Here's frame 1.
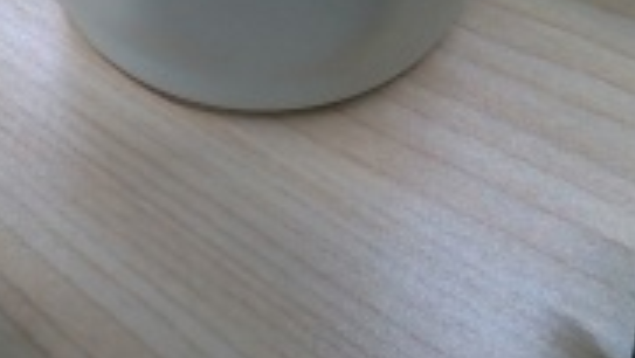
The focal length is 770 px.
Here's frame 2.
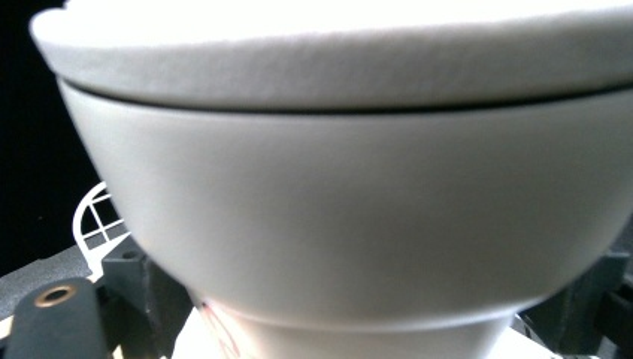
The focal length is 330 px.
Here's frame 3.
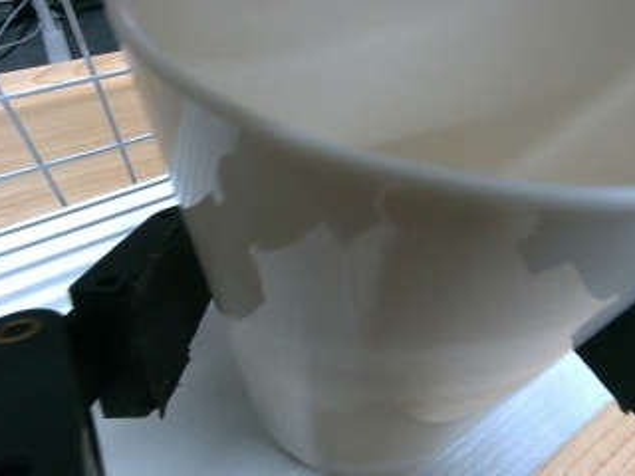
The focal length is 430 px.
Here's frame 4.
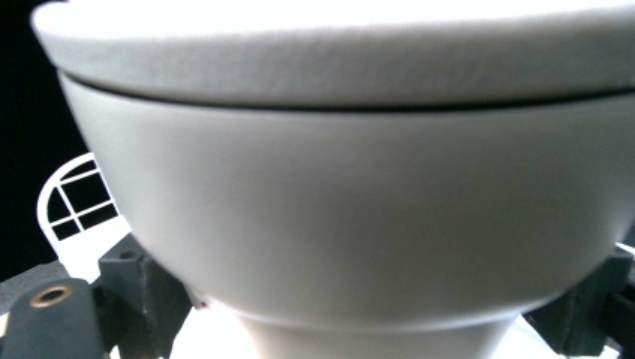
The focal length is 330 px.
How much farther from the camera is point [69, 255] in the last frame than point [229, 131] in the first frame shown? 3.4 inches
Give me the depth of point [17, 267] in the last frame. 47.5 inches
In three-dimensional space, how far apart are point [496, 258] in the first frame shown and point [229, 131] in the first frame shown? 1.7 inches
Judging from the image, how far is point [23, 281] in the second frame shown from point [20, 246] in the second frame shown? 6.2 inches
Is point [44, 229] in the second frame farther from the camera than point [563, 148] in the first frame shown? yes
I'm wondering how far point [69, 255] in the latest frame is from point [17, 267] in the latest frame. 55.8 inches
